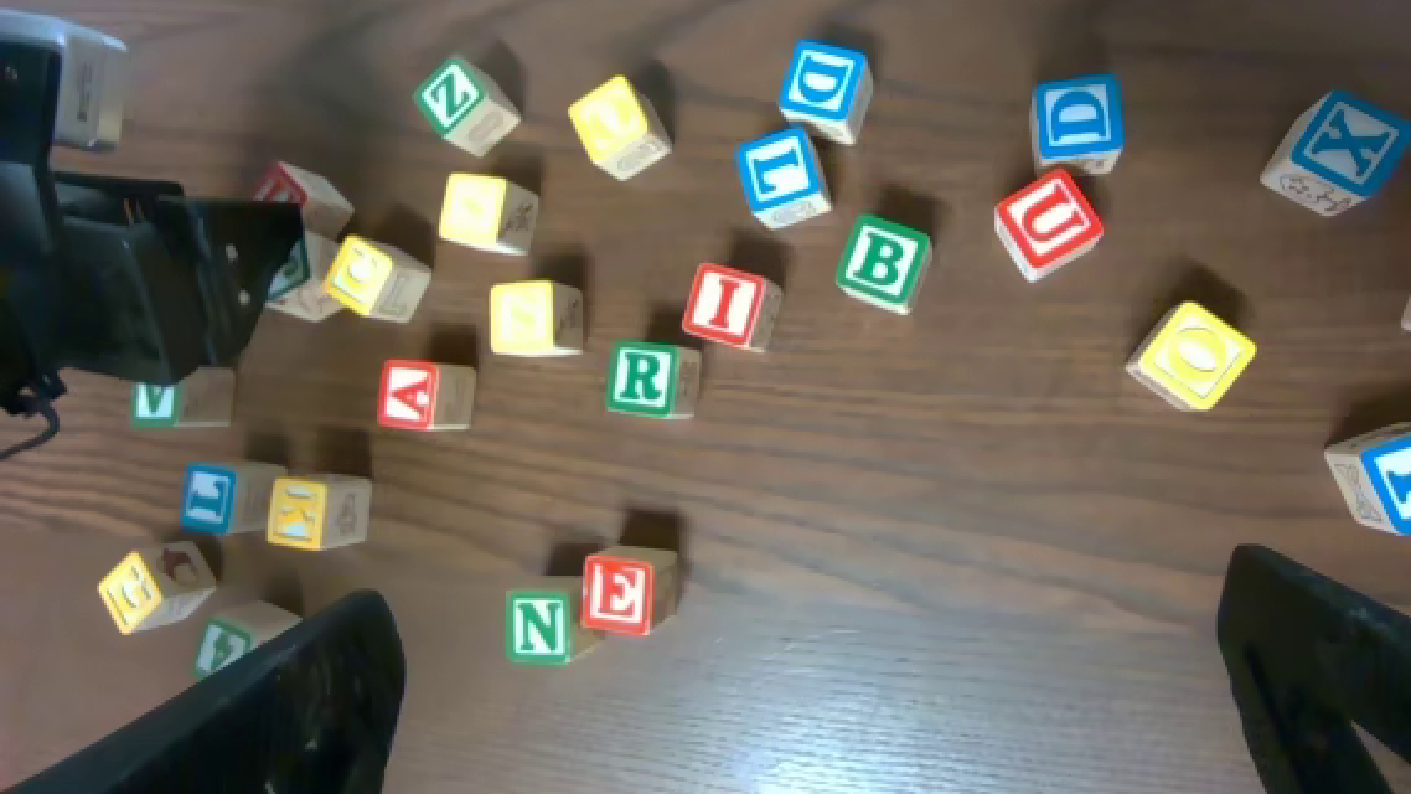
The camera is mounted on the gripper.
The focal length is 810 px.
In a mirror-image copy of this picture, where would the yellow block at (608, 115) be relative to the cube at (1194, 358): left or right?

right

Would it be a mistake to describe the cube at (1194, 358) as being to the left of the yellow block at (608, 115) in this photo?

yes

